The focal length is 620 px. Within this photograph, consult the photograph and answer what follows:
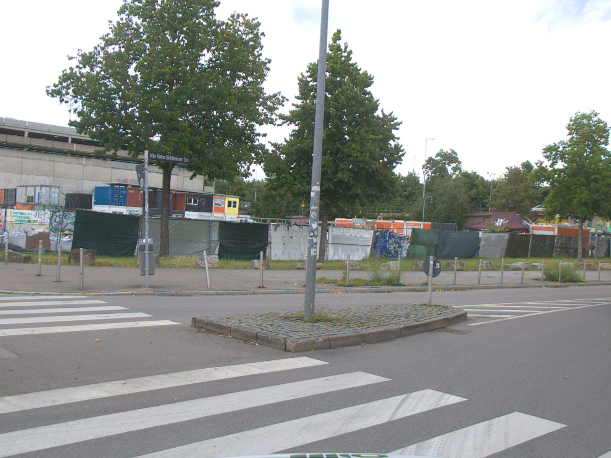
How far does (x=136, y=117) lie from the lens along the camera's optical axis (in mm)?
22228

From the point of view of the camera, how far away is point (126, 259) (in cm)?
2308

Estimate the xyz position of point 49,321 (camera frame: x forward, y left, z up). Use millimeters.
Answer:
(10070, 4168, -1432)

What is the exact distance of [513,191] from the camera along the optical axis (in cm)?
7677

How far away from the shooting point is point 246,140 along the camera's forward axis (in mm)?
25141

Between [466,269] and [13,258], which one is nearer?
[13,258]

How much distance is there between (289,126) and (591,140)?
24697 millimetres

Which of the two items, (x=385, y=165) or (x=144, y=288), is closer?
(x=144, y=288)

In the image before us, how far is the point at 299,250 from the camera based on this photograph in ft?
106

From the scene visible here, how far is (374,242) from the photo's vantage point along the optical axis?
3557cm

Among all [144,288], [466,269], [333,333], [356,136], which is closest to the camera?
[333,333]

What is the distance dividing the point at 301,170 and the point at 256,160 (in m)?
3.58

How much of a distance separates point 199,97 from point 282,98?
219 inches

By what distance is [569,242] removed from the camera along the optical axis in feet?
167

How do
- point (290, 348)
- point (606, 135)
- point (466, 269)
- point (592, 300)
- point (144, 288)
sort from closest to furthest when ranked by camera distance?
1. point (290, 348)
2. point (144, 288)
3. point (592, 300)
4. point (466, 269)
5. point (606, 135)

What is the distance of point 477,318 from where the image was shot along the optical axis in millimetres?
12794

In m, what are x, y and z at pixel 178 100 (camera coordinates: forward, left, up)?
(20.85, 4.30, 4.13)

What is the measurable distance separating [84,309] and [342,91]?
18.1m

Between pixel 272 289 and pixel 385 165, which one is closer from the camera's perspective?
pixel 272 289

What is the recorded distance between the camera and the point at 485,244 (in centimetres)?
4291

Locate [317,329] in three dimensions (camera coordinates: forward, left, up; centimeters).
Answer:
(900, -18, -141)

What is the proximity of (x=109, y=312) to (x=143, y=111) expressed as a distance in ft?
37.4

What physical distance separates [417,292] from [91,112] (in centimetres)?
1341
